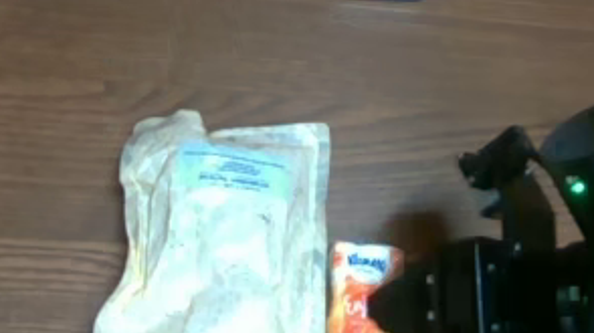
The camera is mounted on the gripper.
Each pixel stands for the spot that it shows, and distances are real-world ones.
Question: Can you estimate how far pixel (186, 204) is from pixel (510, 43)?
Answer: 32.8 cm

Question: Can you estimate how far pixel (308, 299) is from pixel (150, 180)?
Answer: 13.0 cm

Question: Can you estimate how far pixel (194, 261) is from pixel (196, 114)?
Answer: 11.1 cm

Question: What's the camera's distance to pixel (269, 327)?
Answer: 41.7 cm

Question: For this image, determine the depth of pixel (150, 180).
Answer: 42.7 cm

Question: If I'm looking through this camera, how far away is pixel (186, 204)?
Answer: 41.9 cm

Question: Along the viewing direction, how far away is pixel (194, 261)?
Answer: 41.4 cm

